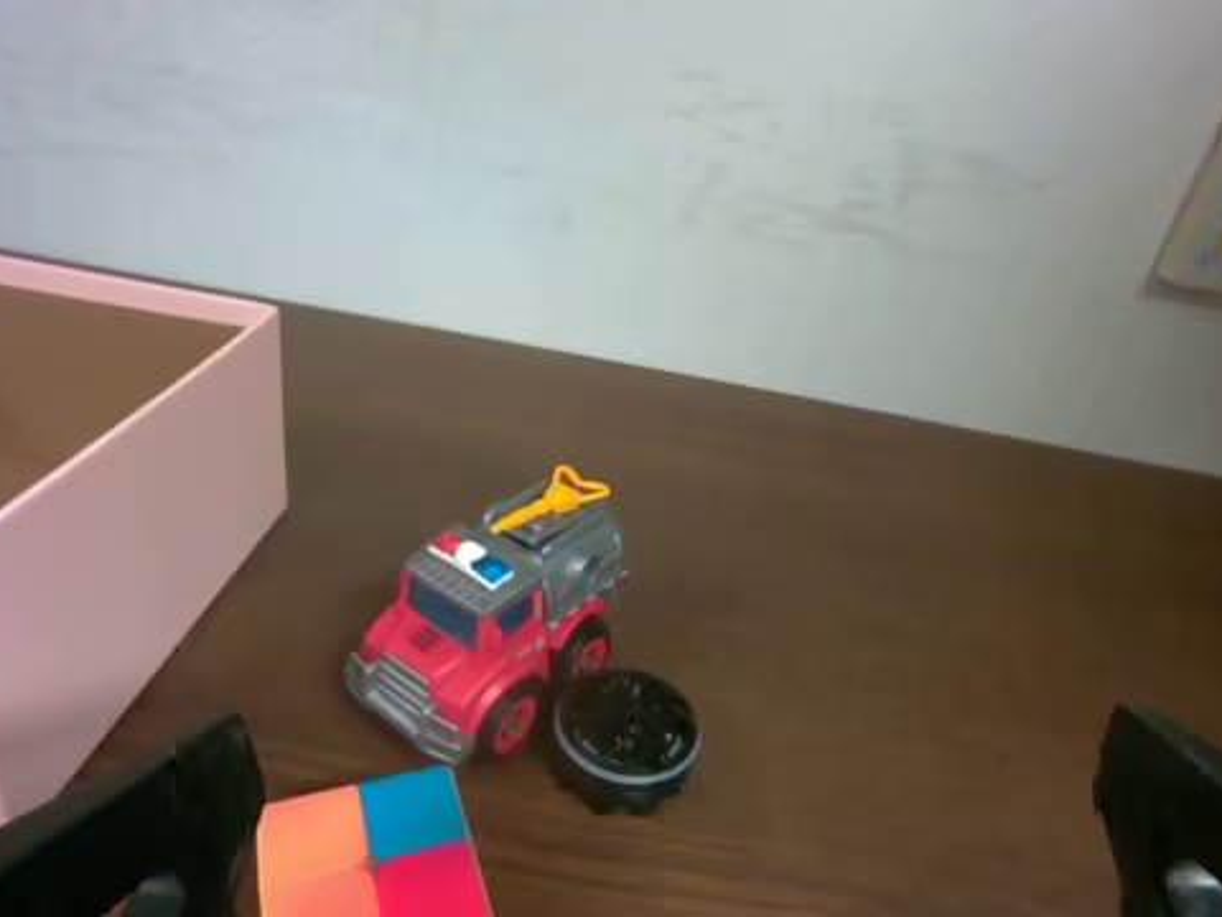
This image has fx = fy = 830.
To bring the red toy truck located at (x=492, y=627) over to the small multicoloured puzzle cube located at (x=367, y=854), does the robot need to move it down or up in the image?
down
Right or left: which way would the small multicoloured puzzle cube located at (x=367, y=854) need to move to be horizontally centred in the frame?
right
